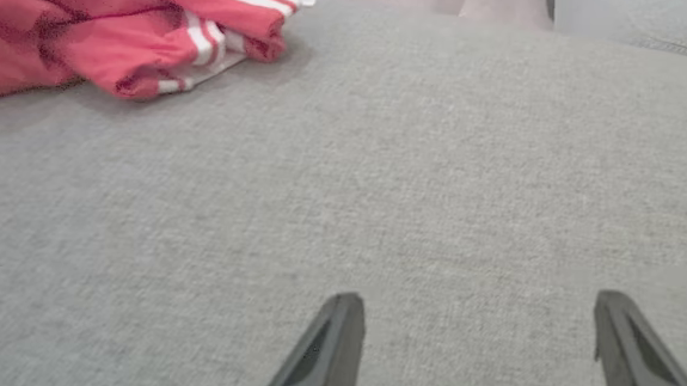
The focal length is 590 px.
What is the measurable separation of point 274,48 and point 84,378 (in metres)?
0.190

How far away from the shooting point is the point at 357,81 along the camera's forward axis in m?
0.305

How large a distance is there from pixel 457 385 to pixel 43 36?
247mm

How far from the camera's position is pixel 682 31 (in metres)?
0.579

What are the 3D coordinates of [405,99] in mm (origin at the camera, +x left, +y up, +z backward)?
(-30, 45, -289)

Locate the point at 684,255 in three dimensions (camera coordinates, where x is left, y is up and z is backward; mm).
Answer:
(-122, -21, -192)

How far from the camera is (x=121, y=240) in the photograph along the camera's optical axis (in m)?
0.209

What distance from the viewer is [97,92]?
29.5cm

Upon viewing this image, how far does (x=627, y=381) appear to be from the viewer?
0.077 m

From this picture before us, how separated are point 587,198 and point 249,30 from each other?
179mm

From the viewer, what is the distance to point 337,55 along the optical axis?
1.107ft

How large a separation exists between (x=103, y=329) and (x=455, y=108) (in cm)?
17.7

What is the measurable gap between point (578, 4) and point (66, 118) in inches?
34.59

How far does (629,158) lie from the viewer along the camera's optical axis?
0.801ft

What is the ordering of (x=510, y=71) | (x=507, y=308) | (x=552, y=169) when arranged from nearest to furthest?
(x=507, y=308), (x=552, y=169), (x=510, y=71)

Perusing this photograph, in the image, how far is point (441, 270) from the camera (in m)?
0.191

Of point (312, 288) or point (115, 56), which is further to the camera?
point (115, 56)

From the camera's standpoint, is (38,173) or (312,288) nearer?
(312,288)

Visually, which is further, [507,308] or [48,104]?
[48,104]

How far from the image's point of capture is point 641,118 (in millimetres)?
277

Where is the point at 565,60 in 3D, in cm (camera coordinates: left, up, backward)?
(-13.4, 8.2, -34.7)

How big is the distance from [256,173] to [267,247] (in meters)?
0.042

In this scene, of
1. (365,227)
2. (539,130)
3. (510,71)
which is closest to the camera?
(365,227)
